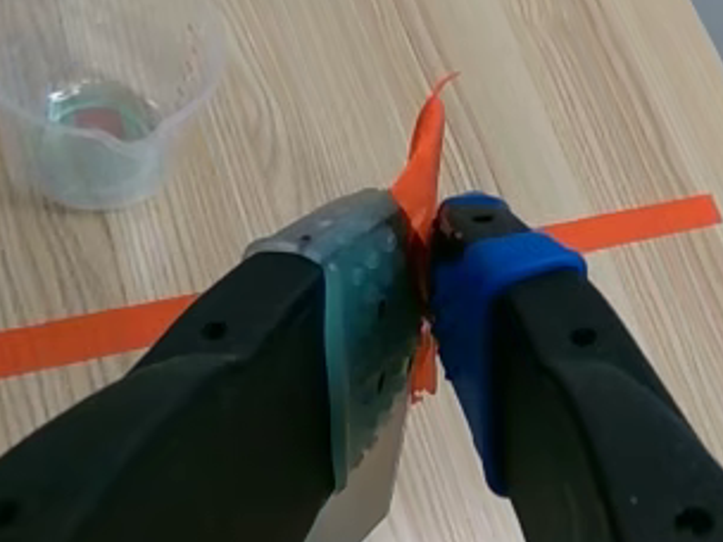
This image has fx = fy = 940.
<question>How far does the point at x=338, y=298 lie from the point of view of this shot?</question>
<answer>4.3 inches</answer>
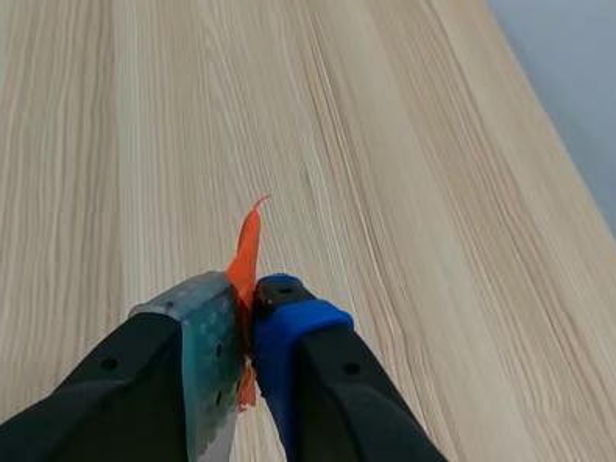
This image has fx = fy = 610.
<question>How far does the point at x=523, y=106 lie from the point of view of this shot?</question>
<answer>23.2 inches</answer>
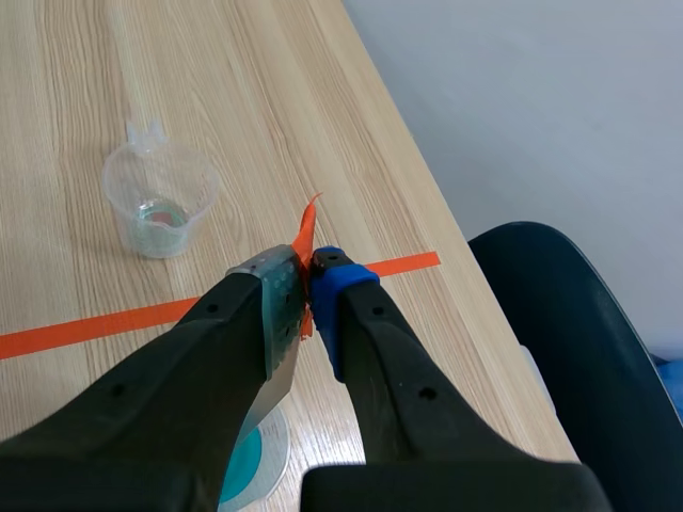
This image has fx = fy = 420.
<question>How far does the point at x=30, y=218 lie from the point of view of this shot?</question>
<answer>15.2 inches</answer>
